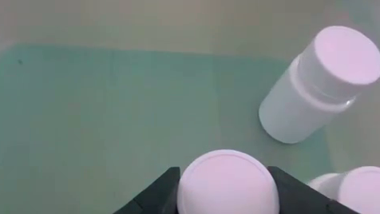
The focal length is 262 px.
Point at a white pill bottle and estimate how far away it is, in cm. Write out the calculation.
Pixel: (227, 202)
Edge pixels: (177, 208), (278, 208)
Size in the image = 278 - 177 = 101 px
True size ≈ 3.3 cm
Depth = focal length · true size / size in the image = 262 · 3.3 / 101 = 8.6 cm
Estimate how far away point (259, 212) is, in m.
0.09
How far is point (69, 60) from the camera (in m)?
0.18
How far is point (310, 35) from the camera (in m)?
0.22
